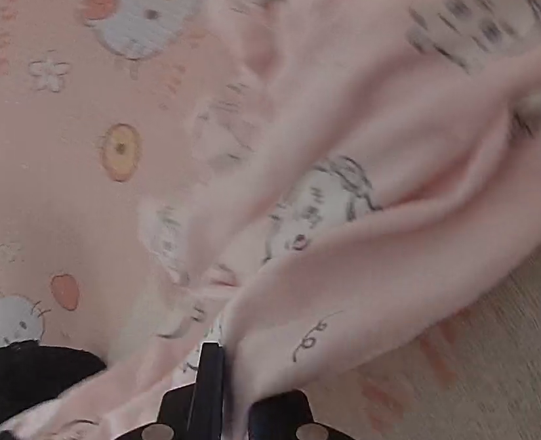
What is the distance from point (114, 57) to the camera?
0.416 m

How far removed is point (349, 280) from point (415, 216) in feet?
0.080

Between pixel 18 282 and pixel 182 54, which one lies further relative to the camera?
pixel 18 282

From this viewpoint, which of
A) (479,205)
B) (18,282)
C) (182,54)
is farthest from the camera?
(18,282)

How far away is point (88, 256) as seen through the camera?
496 millimetres

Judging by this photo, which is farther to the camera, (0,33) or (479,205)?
(0,33)

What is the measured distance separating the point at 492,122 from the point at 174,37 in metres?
0.365

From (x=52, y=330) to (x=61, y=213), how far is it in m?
0.198

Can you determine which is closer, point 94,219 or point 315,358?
point 315,358

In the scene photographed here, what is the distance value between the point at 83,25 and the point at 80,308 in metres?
0.377

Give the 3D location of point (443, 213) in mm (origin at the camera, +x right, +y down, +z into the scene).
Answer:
(46, -2, 99)

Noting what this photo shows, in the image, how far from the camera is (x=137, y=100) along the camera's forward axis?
1.413ft

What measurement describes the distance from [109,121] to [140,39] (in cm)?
10.7

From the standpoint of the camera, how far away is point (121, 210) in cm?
42.9

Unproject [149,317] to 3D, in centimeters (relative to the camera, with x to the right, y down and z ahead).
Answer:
(-9.2, 7.4, 29.2)

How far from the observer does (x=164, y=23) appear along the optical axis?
0.382 m

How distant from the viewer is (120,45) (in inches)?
16.05

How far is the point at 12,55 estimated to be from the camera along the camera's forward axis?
387mm

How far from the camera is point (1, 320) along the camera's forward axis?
0.538m

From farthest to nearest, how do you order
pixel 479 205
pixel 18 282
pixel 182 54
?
1. pixel 18 282
2. pixel 182 54
3. pixel 479 205

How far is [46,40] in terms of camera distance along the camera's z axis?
0.391 meters

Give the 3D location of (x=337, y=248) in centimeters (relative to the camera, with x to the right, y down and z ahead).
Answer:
(1.8, 0.7, 10.6)
